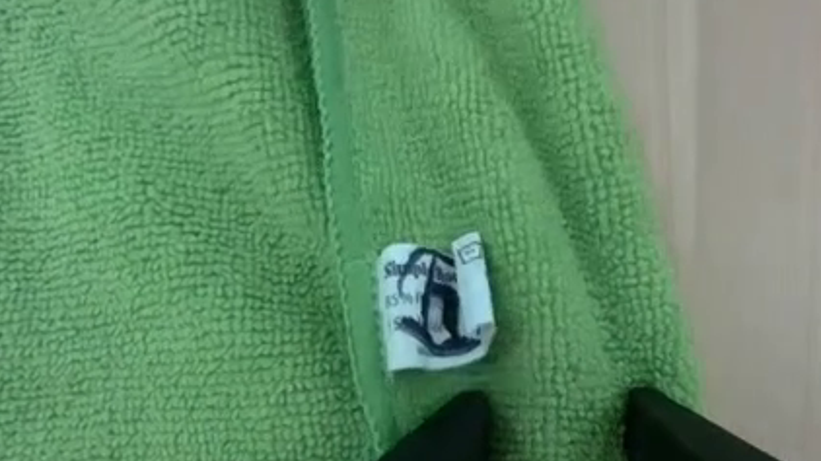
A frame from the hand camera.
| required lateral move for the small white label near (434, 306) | Left. |
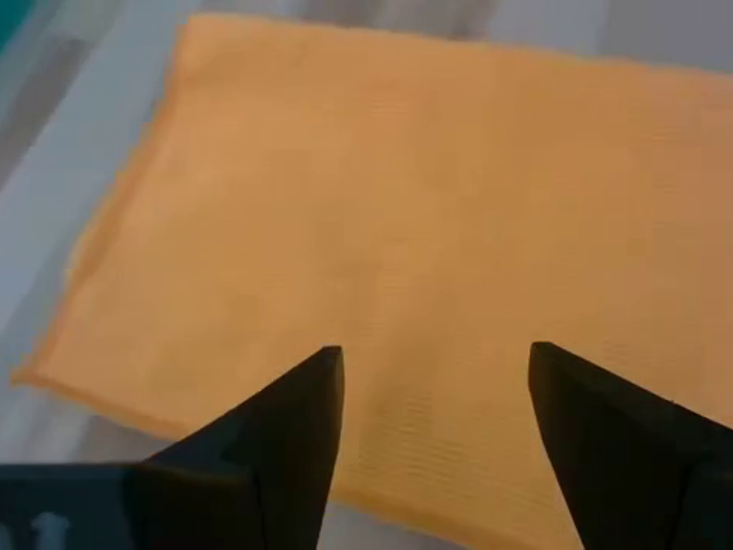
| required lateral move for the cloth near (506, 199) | Right. |
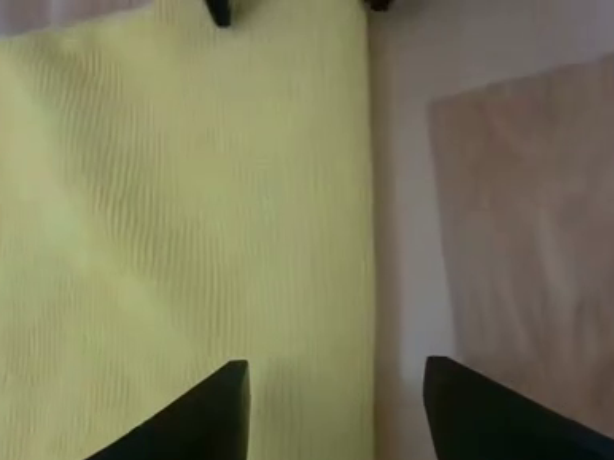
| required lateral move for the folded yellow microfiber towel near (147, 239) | Left. |
